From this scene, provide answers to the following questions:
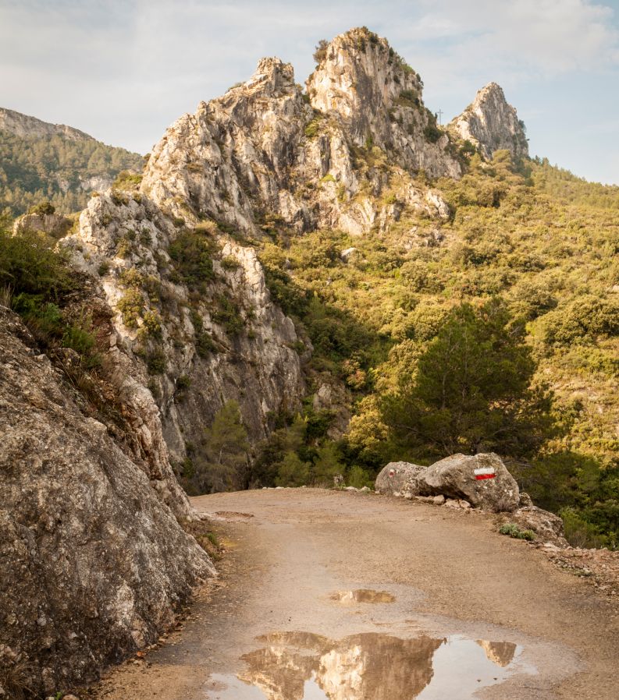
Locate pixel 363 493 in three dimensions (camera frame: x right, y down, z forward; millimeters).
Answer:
(2029, 5425, 19141)

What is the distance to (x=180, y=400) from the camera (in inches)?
1547

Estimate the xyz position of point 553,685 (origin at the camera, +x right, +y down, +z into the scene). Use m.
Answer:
(2.42, 3.34, 5.05)

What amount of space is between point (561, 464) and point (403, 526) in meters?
9.01

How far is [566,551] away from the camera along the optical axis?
33.7 feet

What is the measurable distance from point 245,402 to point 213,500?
2329cm

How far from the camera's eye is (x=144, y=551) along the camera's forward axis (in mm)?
6703

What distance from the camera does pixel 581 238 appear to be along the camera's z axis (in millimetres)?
69312

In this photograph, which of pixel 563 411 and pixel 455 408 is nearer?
pixel 455 408

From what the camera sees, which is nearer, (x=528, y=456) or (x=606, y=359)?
(x=528, y=456)

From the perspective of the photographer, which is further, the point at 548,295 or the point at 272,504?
the point at 548,295

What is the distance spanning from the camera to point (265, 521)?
1484 cm

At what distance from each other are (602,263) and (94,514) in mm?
66921

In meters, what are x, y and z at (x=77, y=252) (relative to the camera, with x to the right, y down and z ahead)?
(-17.21, -7.27, 37.72)

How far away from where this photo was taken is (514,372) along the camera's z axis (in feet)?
64.6

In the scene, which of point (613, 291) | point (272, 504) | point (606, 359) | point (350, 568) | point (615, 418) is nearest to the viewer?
point (350, 568)

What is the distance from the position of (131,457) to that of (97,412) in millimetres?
1117

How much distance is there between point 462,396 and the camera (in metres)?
19.9

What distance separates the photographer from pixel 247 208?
235 feet

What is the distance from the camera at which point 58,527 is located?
5539mm

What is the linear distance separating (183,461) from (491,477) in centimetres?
2457

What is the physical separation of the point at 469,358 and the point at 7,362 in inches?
662

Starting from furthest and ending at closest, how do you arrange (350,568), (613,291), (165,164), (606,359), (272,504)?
(165,164) → (613,291) → (606,359) → (272,504) → (350,568)
